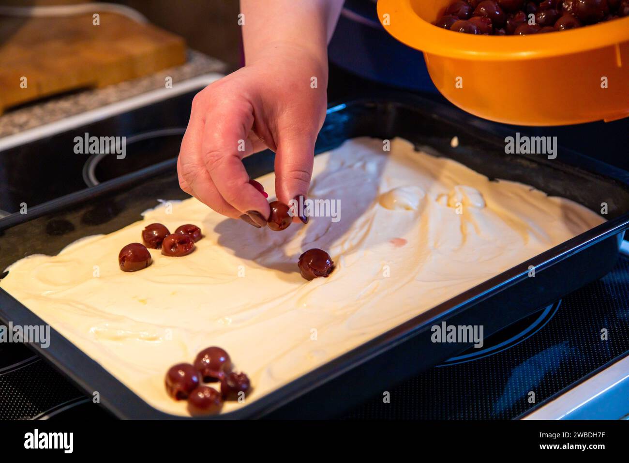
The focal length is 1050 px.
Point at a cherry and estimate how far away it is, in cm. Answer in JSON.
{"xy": [213, 363], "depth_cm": 56.7}
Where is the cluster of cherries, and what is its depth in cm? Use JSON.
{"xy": [206, 373], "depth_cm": 56.6}
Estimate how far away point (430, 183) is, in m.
0.787
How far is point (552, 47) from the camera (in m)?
0.530
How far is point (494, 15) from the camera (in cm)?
59.7
